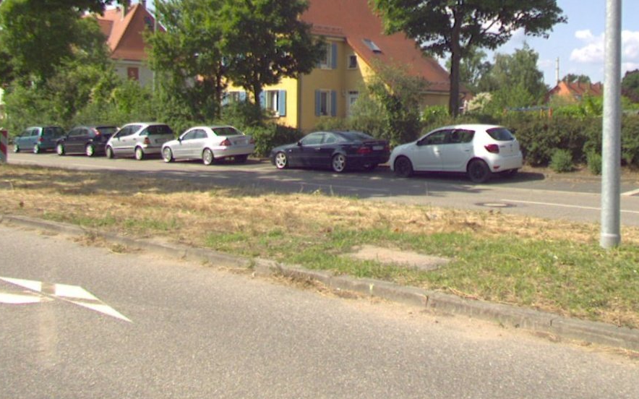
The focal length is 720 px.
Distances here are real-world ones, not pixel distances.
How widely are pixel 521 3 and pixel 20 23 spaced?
32426 mm

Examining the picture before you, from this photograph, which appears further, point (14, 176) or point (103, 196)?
point (14, 176)

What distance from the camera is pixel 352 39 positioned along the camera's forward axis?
42.1m

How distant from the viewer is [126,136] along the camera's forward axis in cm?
3122

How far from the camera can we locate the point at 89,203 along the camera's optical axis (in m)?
11.1

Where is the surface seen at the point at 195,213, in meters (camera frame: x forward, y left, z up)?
(9.70, 1.61, -0.16)

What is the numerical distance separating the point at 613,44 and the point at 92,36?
46.5 m

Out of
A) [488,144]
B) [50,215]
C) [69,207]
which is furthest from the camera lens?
[488,144]

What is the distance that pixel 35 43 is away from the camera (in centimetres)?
4253

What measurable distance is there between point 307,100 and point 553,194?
26.4 meters

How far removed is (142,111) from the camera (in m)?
35.3

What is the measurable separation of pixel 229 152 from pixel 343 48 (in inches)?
690

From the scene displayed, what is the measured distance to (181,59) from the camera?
32316 millimetres

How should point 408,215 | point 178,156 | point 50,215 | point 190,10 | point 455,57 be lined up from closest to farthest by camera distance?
point 408,215
point 50,215
point 455,57
point 178,156
point 190,10

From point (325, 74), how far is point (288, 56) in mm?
9730

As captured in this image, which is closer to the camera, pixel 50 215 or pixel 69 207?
pixel 50 215

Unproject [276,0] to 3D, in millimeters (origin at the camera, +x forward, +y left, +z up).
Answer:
(29628, 1777, 8096)

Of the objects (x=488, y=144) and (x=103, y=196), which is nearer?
(x=103, y=196)

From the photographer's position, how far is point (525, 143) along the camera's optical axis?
21.1 meters

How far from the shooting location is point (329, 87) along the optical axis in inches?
1654

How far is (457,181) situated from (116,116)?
21905mm

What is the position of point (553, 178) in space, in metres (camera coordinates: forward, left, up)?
(19.38, -6.39, 0.53)

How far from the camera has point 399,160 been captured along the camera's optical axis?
2093cm
